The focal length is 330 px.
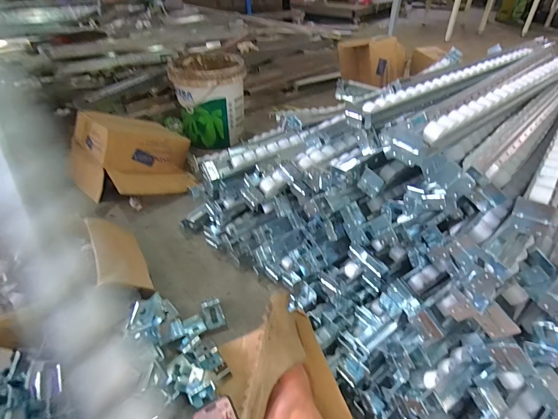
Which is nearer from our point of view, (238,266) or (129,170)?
(238,266)

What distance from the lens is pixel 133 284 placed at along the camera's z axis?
84.9cm

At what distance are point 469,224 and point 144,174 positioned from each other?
3.560 ft

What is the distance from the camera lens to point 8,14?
2134mm

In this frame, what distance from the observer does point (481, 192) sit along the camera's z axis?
539 mm

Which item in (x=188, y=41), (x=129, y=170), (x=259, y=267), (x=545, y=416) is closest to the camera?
(x=545, y=416)

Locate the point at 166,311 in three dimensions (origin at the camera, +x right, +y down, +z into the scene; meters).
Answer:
(-0.272, 0.247, 0.828)

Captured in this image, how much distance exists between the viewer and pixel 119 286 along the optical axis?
81.5cm

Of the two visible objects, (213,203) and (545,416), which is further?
(213,203)

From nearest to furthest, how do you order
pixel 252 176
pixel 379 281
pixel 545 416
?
pixel 545 416
pixel 379 281
pixel 252 176

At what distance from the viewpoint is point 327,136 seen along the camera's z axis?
0.76 meters

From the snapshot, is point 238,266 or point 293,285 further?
point 238,266

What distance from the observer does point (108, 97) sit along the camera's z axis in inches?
61.40

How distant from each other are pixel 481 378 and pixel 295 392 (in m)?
0.32

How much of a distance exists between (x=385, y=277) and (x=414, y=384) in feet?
0.65

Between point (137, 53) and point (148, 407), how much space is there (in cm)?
205.8

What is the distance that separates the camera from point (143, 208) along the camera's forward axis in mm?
1191

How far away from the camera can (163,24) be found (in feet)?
6.93

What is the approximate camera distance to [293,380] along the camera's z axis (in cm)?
62.1

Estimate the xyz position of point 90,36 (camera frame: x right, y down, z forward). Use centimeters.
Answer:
(-94.9, -87.2, 174.5)

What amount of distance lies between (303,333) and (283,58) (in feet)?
6.31

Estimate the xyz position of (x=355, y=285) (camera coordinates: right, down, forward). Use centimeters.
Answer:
(17.2, 17.0, 73.7)

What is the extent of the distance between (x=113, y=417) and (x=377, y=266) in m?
0.56
